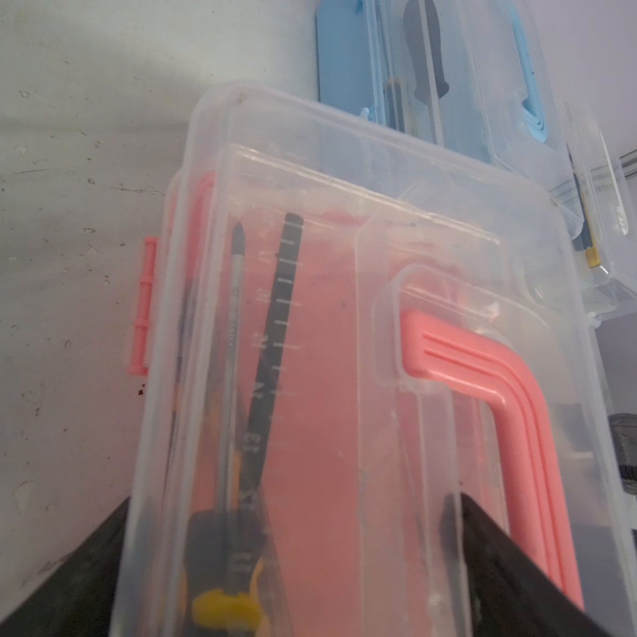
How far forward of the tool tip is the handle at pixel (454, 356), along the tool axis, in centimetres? 1.7 centimetres
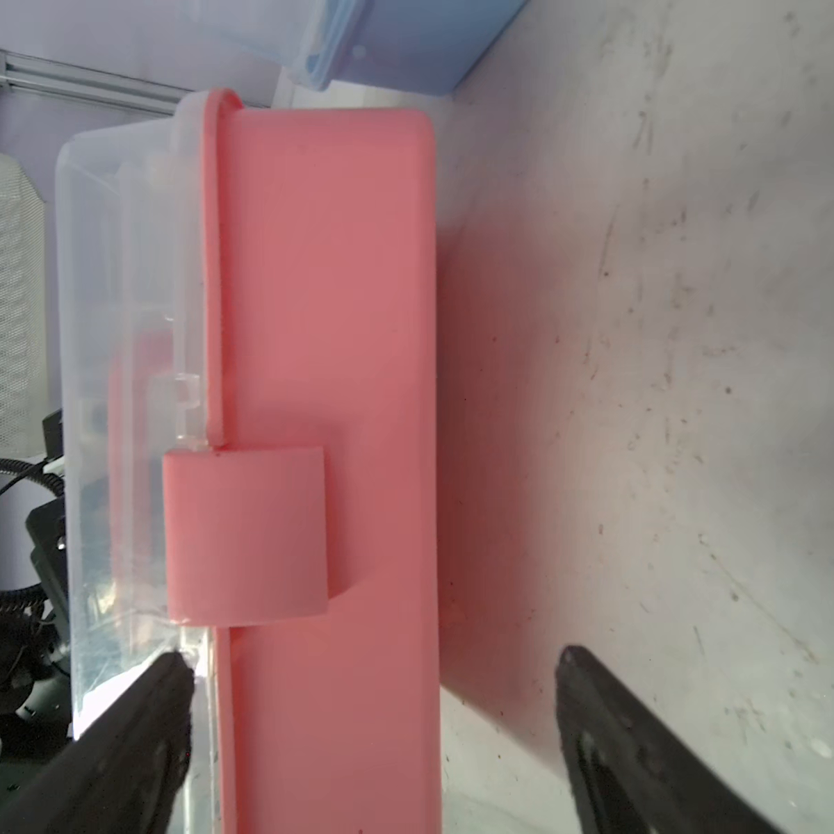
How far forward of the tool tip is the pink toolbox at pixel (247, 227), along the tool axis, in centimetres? 8.3 centimetres
